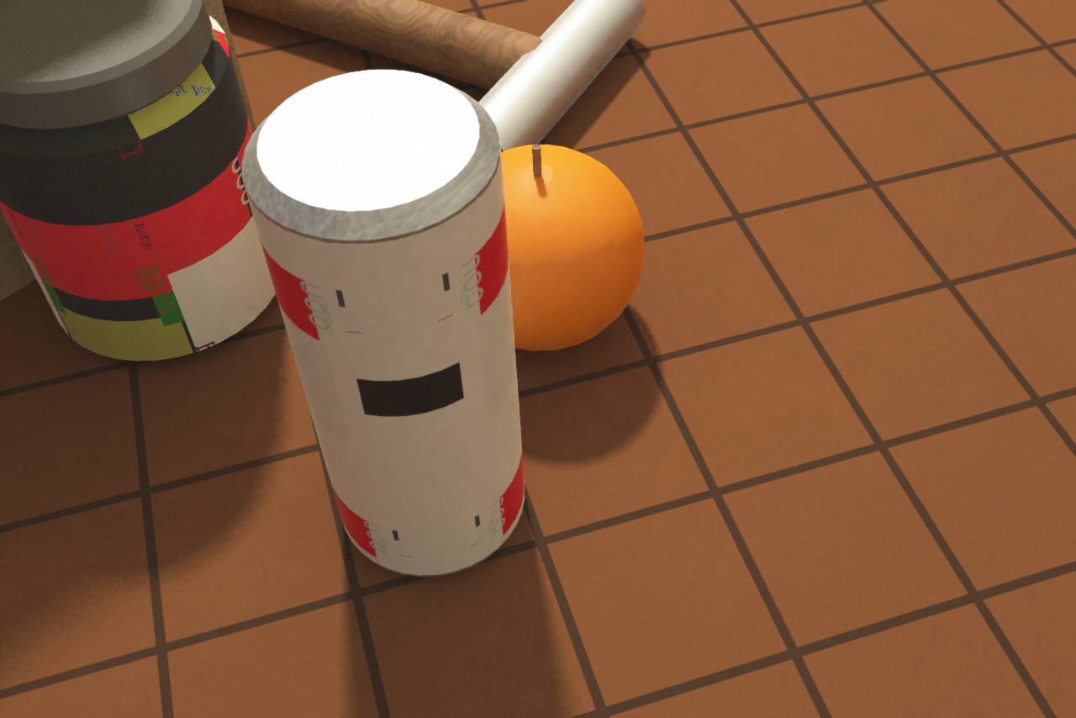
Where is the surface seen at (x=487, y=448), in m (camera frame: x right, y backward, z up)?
(-0.012, -0.286, -0.022)

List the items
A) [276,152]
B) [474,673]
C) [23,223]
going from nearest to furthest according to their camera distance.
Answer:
[276,152], [474,673], [23,223]

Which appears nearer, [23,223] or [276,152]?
[276,152]

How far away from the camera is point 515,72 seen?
429 millimetres

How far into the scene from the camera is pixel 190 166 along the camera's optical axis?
0.326 m

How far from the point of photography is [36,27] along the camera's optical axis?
310mm

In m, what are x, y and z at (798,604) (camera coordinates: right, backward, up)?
(0.070, -0.312, -0.066)

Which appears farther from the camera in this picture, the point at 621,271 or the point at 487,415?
the point at 621,271

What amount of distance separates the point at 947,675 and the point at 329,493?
0.177m

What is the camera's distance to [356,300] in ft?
0.768

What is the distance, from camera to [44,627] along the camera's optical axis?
1.034 ft

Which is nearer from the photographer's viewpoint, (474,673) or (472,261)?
(472,261)

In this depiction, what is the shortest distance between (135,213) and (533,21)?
9.00 inches

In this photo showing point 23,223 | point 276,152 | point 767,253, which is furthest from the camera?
point 767,253

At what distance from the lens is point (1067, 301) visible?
38.1cm

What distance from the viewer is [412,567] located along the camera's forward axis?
314 mm

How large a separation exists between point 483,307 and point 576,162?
10.8 cm

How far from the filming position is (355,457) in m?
0.280

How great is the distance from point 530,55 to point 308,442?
6.89 inches

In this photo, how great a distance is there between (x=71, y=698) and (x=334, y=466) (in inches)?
3.67

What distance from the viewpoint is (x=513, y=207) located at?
33.4cm

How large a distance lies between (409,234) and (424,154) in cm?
1.9

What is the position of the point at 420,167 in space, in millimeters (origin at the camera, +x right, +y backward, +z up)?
(-23, -229, 38)
